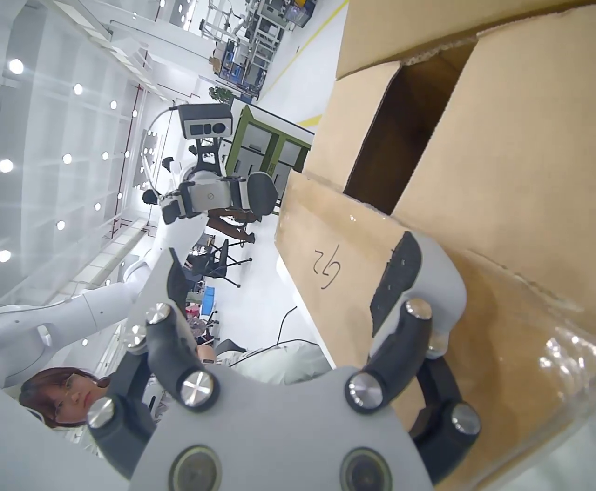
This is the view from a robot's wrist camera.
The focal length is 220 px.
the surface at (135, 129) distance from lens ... 5.88 m
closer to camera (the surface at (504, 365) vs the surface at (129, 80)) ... the surface at (504, 365)
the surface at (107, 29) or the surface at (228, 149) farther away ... the surface at (107, 29)
